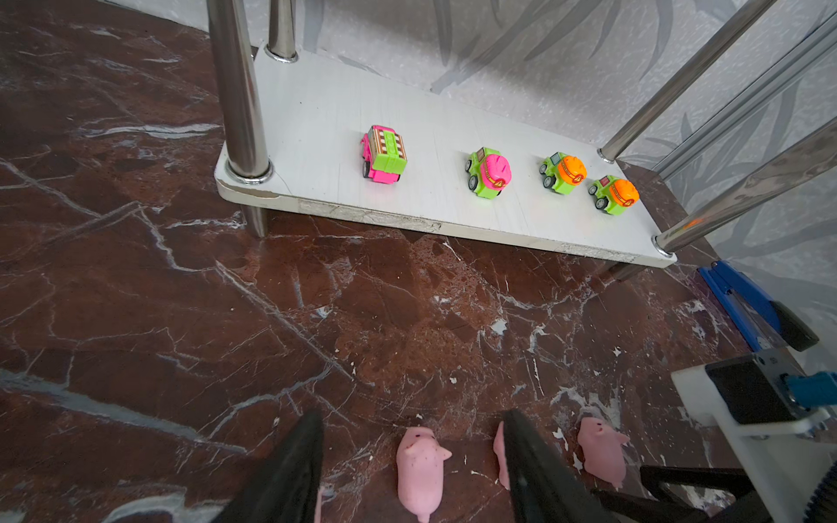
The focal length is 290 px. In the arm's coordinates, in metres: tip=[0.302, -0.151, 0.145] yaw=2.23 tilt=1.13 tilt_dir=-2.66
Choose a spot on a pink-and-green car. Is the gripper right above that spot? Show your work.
Pink-and-green car: pixel (385, 157)
Where the gripper would land: (341, 463)
Error right in the image ≈ -0.010 m (as if seen from straight overhead; perspective puts the point's pixel right of the landing spot)
Error up in the image ≈ 0.176 m
Image right, in the arm's axes = (cos(yaw), sin(yaw)) = (cos(2.23), sin(2.23)) = (-0.612, 0.790)
Image up, in the arm's axes = (-sin(yaw), cos(yaw)) = (-0.790, -0.612)
Move = error right × image right + error up × image up = -0.010 × (-0.612, 0.790) + 0.176 × (-0.790, -0.612) = (-0.133, -0.116) m
New position = tip + move = (0.302, -0.151) + (-0.133, -0.116) = (0.169, -0.267) m
Length of the move = √((-0.133)² + (-0.116)²) = 0.176 m
Lined up (within 0.02 m)? 0.176 ≥ 0.02, so no
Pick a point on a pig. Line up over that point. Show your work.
Pig: pixel (420, 456)
Where the gripper would land: (341, 463)
Error right in the image ≈ 0.045 m
Error up in the image ≈ 0.003 m
Image right, in the arm's axes = (cos(yaw), sin(yaw)) = (cos(2.23), sin(2.23)) = (-0.612, 0.790)
Image up, in the arm's axes = (-sin(yaw), cos(yaw)) = (-0.790, -0.612)
Move = error right × image right + error up × image up = 0.045 × (-0.612, 0.790) + 0.003 × (-0.790, -0.612) = (-0.030, 0.034) m
New position = tip + move = (0.302, -0.151) + (-0.030, 0.034) = (0.272, -0.117) m
Length of the move = √((-0.030)² + 0.034²) = 0.045 m
Lined up already (within 0.02 m)? 0.045 ≥ 0.02, so no
